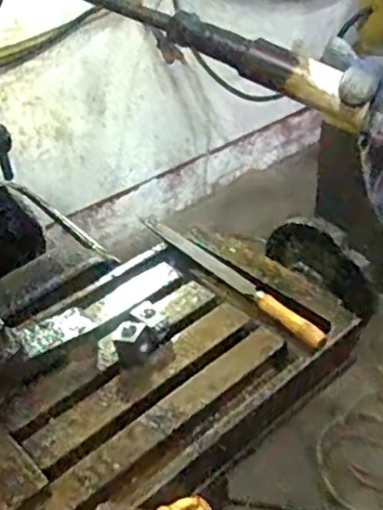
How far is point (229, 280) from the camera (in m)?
0.688
